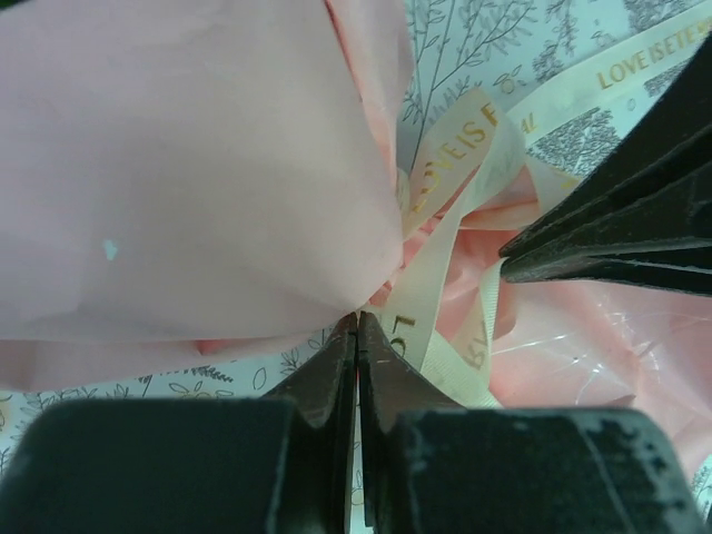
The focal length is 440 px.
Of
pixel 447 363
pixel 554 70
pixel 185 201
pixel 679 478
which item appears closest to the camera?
pixel 679 478

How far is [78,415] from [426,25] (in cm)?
22.2

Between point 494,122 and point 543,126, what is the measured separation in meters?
0.089

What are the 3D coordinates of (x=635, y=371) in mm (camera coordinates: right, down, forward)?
(131, 49, 207)

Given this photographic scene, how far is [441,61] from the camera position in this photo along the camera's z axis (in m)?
0.211

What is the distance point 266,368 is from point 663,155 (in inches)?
6.68

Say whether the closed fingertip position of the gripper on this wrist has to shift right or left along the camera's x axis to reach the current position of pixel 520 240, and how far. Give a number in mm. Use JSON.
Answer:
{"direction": "right", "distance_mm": 56}

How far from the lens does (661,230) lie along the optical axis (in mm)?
103

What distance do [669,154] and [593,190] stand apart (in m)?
0.023

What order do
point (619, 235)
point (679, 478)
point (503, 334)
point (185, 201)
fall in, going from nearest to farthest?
point (679, 478)
point (185, 201)
point (619, 235)
point (503, 334)

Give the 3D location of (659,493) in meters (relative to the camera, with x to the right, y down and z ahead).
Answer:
(0.020, 0.015, 0.029)

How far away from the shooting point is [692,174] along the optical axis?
0.310 ft

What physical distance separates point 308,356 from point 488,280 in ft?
0.307

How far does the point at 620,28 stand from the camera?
237 millimetres

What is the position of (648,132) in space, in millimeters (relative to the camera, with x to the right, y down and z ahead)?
(70, -33, 106)

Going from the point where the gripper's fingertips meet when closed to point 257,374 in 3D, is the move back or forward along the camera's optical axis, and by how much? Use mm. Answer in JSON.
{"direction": "forward", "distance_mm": 52}

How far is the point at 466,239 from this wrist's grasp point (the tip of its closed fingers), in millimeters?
66

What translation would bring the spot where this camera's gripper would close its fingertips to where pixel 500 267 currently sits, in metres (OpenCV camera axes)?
(0.053, -0.020, 0.011)

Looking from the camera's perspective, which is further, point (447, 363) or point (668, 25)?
point (668, 25)

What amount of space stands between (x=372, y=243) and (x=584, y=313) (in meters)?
0.125

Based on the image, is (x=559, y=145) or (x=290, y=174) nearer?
(x=290, y=174)

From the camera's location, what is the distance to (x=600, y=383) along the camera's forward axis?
0.200 metres

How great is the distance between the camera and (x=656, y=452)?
0.103ft

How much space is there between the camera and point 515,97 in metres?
0.223

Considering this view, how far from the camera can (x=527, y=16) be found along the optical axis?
0.725 ft

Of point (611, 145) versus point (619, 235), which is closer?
point (619, 235)

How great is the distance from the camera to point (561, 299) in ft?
0.656
